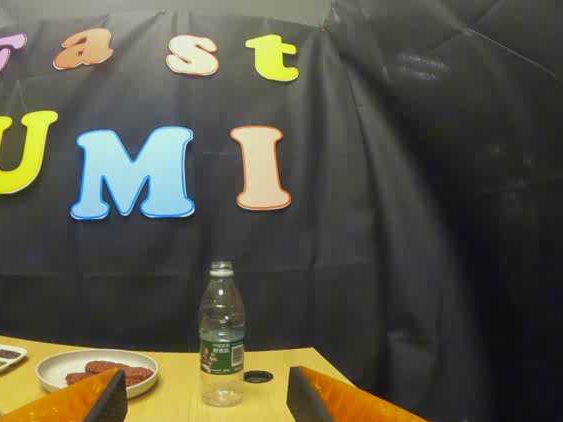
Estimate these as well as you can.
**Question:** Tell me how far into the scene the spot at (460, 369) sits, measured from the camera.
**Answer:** Looks like 63.8 centimetres.

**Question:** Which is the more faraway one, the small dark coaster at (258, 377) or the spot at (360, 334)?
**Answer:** That would be the spot at (360, 334).

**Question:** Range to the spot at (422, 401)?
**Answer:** 65.9 centimetres.

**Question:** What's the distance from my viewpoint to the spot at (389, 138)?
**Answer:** It's roughly 96.2 centimetres from the lens.

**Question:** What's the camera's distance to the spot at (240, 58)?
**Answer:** 97.1 centimetres.

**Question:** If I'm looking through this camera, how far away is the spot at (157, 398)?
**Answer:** Roughly 35.7 centimetres from the viewpoint.

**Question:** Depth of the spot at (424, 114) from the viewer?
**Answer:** The camera is 84.8 centimetres from the spot at (424, 114).

